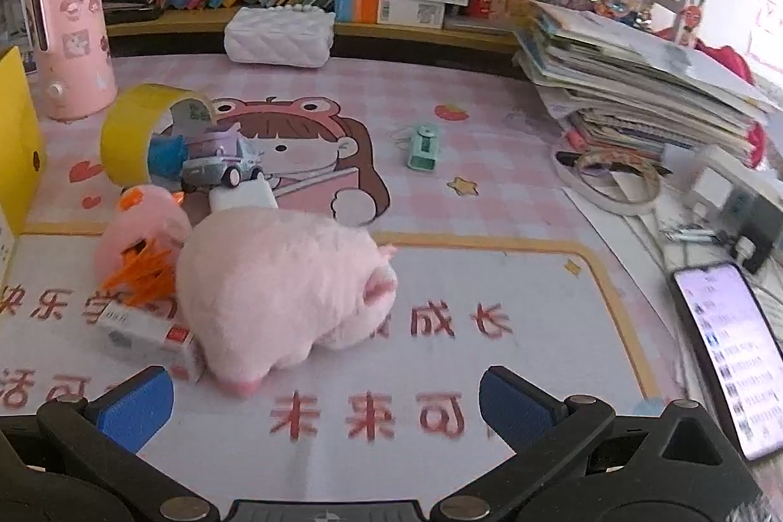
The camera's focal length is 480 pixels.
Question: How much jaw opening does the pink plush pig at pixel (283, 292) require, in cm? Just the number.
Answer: 9.9

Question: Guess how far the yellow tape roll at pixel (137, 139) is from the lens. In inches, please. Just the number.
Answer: 11.4

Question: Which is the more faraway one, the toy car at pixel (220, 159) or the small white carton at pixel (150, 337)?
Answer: toy car

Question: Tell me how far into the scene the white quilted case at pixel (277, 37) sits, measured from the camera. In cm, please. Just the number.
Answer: 50.2

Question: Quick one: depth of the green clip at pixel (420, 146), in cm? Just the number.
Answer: 39.0

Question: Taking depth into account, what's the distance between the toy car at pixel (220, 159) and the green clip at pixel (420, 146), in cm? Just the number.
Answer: 17.5

